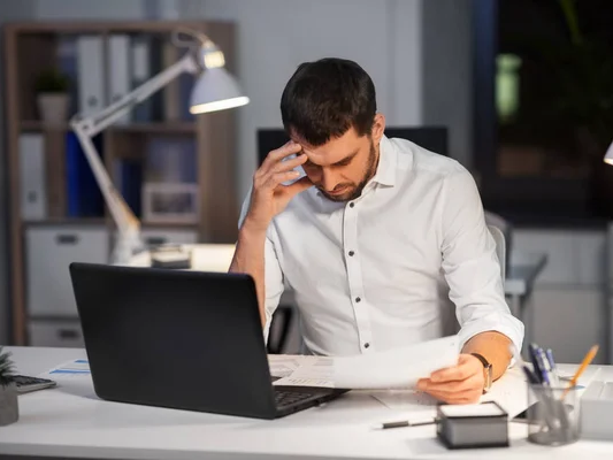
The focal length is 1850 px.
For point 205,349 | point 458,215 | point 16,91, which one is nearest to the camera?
point 205,349

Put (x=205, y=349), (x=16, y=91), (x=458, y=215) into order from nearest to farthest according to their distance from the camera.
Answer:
(x=205, y=349) < (x=458, y=215) < (x=16, y=91)

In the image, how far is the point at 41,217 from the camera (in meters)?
7.65

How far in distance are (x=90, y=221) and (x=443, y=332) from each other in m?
3.83

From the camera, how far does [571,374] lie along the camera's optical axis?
3455mm

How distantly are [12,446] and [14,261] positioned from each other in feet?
16.1

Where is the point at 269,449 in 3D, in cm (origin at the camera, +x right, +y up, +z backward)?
(-5, -32, -274)

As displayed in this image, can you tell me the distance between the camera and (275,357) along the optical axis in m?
3.53

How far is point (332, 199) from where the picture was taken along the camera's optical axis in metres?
3.89

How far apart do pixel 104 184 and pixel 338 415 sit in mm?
3800

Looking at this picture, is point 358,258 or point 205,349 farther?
point 358,258

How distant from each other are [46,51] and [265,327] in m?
4.37

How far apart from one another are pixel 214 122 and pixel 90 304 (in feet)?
14.4

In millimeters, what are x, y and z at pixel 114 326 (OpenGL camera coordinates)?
(-324, -162, -3123)

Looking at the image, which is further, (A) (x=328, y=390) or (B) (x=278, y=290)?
(B) (x=278, y=290)

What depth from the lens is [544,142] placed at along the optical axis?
8.73 m

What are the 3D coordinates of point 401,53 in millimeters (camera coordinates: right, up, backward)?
(392, 726, -7610)

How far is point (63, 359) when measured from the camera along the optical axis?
3793mm

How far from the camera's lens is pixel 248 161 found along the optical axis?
7.93 meters

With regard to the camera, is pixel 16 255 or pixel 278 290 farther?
pixel 16 255

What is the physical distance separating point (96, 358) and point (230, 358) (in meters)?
0.35

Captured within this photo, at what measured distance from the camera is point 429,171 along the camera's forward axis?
3.93 meters

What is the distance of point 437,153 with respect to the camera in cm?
443
